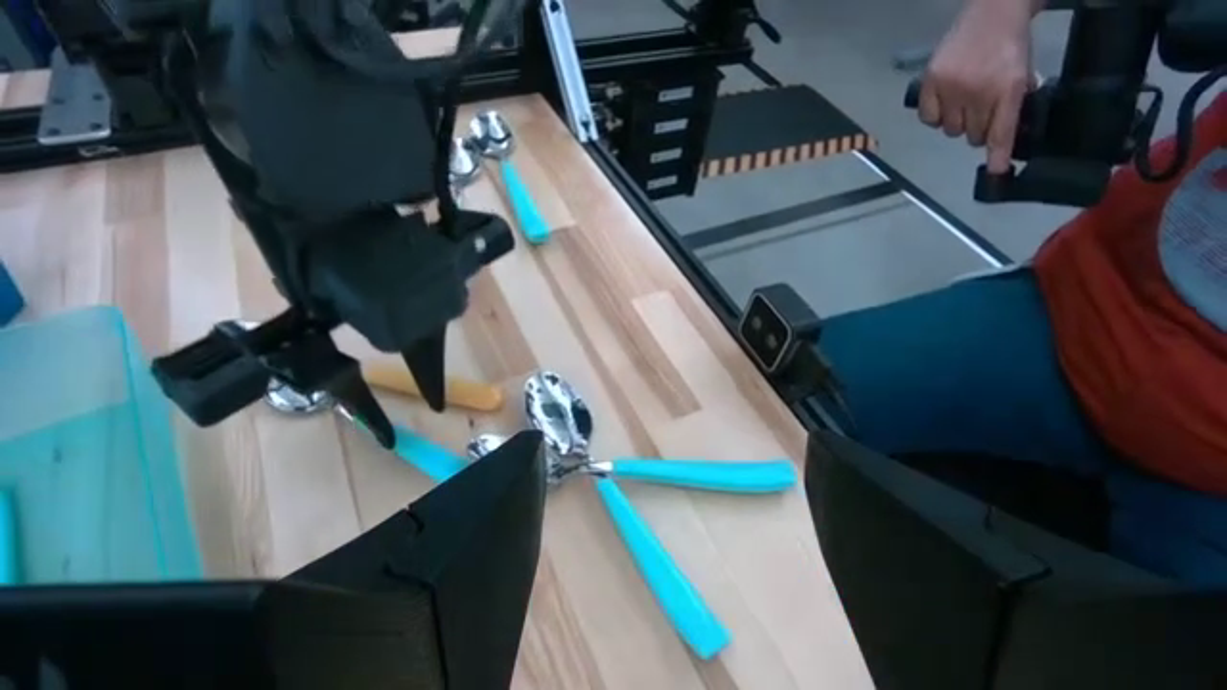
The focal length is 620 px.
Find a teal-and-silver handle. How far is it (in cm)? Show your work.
Pixel: (696, 623)
Opposite edges: (597, 489), (717, 652)
Size in the image = sqrt((717 - 597)**2 + (652 - 489)**2) = 202 px
Real size ~ 10.7 cm
Depth = focal length * real size / size in the image = 620 * 10.7 / 202 = 32.8 cm
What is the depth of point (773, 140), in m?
2.234
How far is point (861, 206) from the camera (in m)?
2.097
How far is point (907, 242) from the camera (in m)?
1.991
